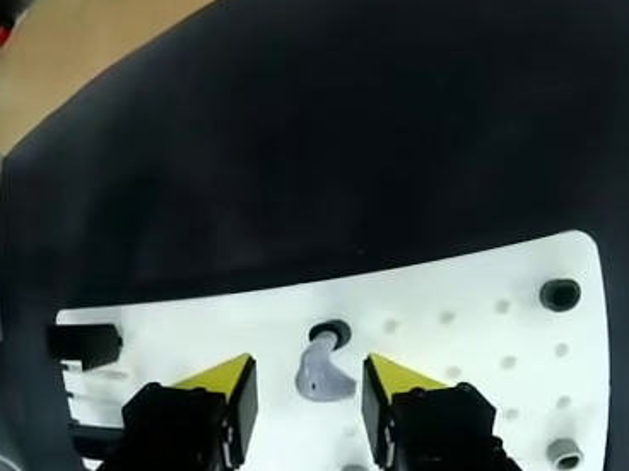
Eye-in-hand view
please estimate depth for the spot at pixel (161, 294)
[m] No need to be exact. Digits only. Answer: 0.17
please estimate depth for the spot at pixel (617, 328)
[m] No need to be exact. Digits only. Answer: 0.10
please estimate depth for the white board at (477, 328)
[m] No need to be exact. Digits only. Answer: 0.11
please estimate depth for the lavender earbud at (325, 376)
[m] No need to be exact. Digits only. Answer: 0.10
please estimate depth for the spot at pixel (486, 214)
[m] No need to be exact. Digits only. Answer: 0.12
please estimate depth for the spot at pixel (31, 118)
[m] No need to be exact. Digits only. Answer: 1.76
